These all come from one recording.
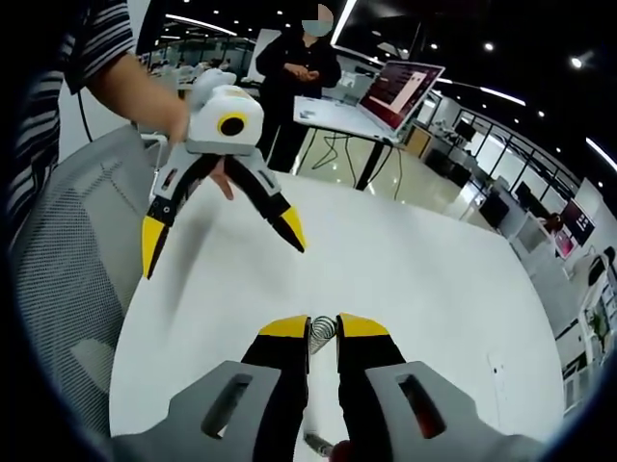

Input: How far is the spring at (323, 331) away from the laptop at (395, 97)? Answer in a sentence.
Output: It's about 23.3 in.
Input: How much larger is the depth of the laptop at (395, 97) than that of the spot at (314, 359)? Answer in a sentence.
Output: That's about 10.3 in.
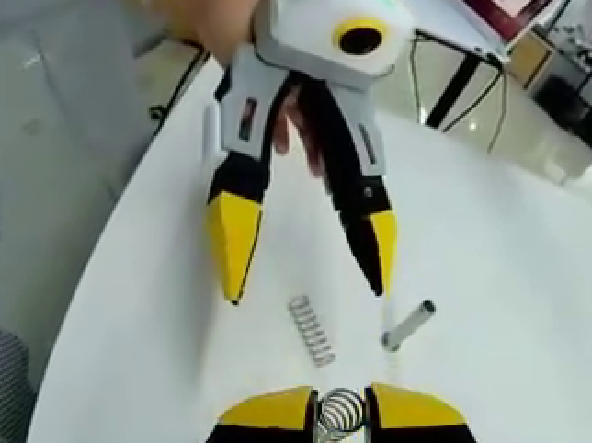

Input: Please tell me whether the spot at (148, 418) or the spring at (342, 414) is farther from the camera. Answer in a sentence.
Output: That would be the spot at (148, 418).
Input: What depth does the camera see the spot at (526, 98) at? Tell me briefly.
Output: Approximately 161.4 in.
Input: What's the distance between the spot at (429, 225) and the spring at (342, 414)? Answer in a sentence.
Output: My estimate is 12.8 in.
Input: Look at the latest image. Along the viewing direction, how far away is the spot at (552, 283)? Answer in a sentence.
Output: I'd say 16.3 in.
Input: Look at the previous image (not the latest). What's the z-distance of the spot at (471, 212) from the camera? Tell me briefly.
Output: Looks like 124.5 in.
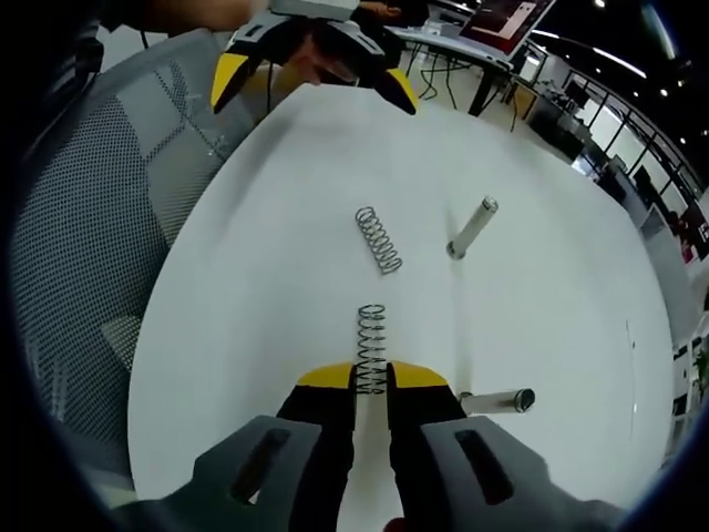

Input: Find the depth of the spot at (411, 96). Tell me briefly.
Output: Somewhere near 6.5 in.
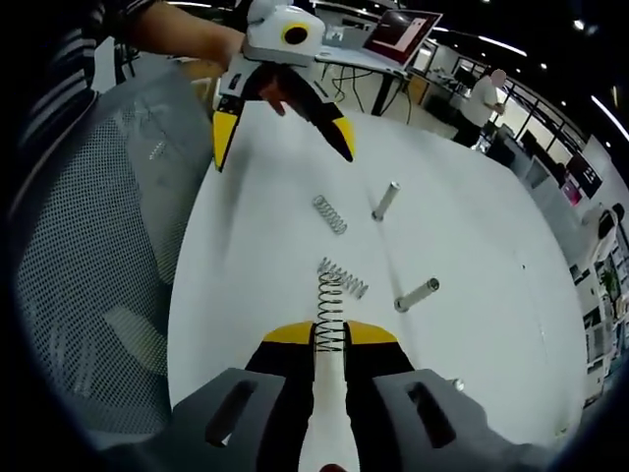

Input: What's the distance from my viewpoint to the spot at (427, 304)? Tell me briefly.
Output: Roughly 7.9 in.
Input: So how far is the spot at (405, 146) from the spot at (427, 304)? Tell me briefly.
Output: Estimated: 14.8 in.
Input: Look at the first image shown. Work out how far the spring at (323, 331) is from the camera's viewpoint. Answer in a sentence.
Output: The camera is 4.5 in from the spring at (323, 331).
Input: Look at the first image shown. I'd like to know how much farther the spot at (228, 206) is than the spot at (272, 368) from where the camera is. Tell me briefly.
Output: Around 11.2 in, I think.
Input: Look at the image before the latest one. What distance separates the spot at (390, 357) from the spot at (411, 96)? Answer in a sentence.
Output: It comes to 8.1 in.
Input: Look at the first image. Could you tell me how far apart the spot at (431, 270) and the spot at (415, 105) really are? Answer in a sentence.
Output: I get 15.1 in.
